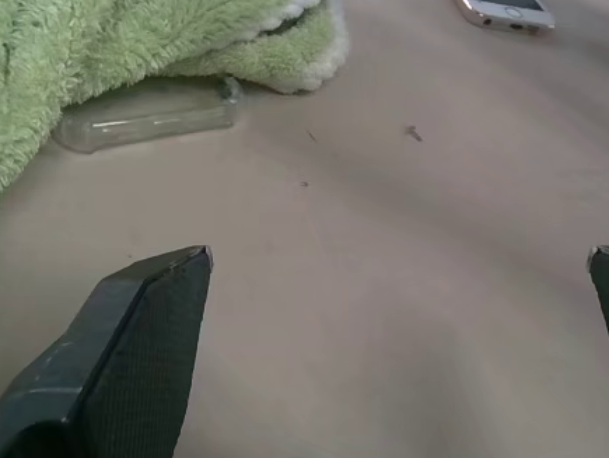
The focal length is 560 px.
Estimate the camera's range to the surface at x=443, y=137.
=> ~7.8 inches.
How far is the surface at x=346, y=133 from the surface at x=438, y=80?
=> ~2.4 inches.
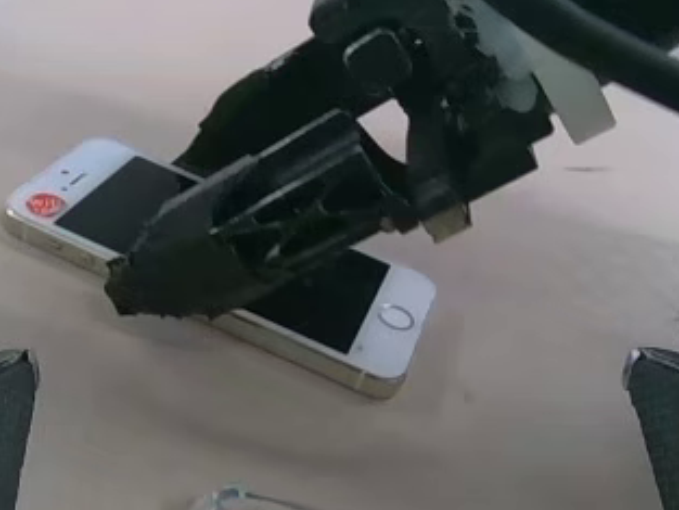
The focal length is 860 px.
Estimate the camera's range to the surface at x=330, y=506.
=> ~6.8 inches.
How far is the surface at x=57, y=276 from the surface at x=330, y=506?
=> ~3.4 inches.
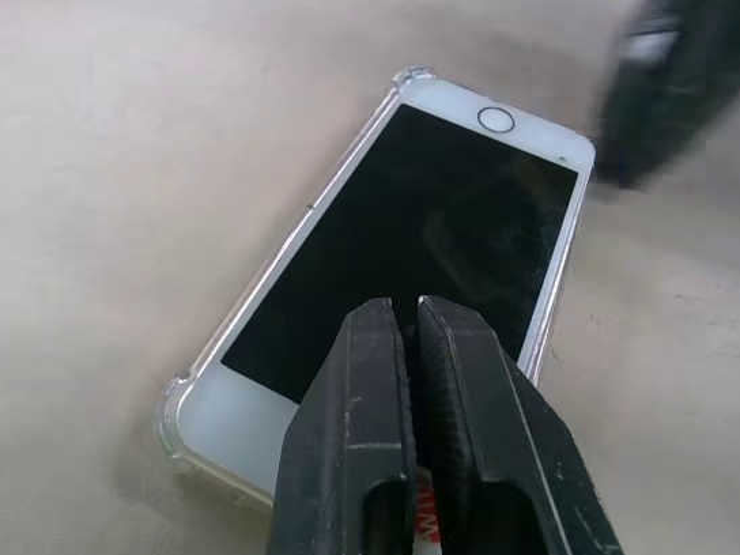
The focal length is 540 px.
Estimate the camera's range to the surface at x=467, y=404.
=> ~2.6 inches.
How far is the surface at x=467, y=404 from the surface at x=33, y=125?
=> ~4.8 inches.
